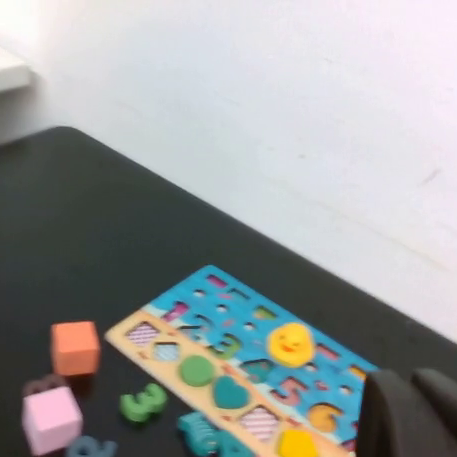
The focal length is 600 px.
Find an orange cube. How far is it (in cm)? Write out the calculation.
Location: (74, 346)
Endpoints: (75, 322), (75, 375)
Size in pixels = 375 − 322 = 53 px
Actual size ≈ 5.0 cm
Depth = focal length × actual size ÷ size in pixels = 600 × 5.0 ÷ 53 = 56.6 cm
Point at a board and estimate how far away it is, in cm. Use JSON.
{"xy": [191, 286], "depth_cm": 70.9}
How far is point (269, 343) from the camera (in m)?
0.64
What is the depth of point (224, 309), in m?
0.69
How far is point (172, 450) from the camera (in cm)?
53.1
